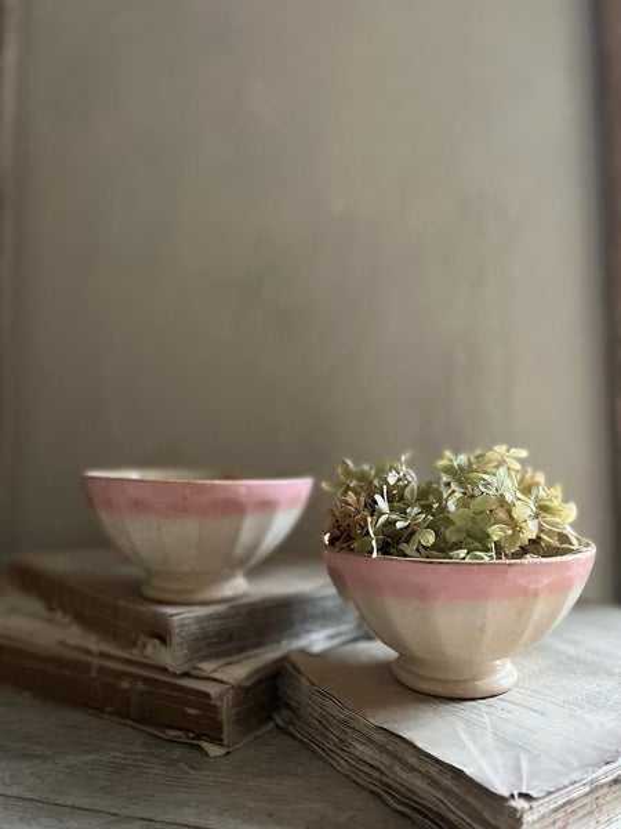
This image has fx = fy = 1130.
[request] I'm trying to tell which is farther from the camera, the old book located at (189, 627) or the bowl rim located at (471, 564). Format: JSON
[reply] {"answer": "old book"}
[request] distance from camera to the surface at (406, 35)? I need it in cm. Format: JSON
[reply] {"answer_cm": 83}
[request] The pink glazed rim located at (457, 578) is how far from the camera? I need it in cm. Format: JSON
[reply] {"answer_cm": 55}
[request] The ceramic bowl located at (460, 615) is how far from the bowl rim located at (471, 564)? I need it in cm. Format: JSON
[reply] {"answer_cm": 3}
